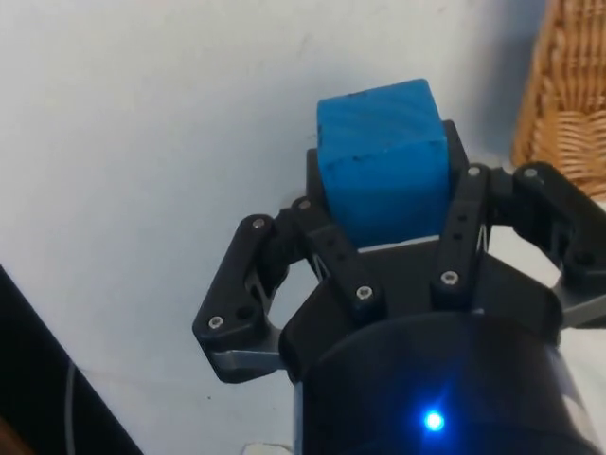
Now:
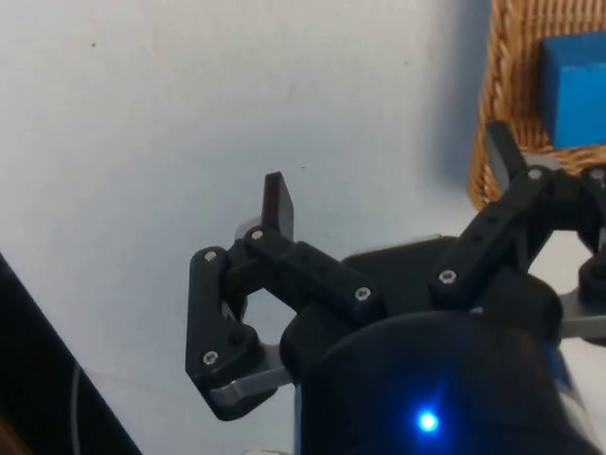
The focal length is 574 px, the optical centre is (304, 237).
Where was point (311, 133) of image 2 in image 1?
[327, 94]
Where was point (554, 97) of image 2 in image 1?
out of view
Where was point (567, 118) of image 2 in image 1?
out of view
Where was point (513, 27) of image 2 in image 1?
out of view
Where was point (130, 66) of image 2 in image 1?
[117, 13]
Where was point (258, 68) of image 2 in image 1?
[266, 16]
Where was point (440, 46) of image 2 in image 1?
out of view
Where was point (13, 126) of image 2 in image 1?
out of view
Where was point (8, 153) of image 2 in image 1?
out of view
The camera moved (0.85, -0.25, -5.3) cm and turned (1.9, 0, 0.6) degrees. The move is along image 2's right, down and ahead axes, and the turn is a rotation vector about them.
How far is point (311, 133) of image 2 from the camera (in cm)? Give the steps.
In image 1: (327, 94)
Lens distortion: small
Without the rotation = (327, 94) rotated by (-1.9, 0, -0.6) degrees = (325, 114)
Parallax in y = 114 - 133 = -19 px
Pixels from centre = 114 - 237 = -123 px
Depth = (focal length · move down - pixels from centre · move ahead) / parallax = (574 · (-0.25) - (-123) · (-5.3)) / (-19) = (-143.5 - 651.9) / (-19) = -795.4 / (-19) = 41.9 cm
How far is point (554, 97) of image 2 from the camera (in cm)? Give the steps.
In image 1: out of view, so can't triangulate
Depth ≈ 33.4 cm
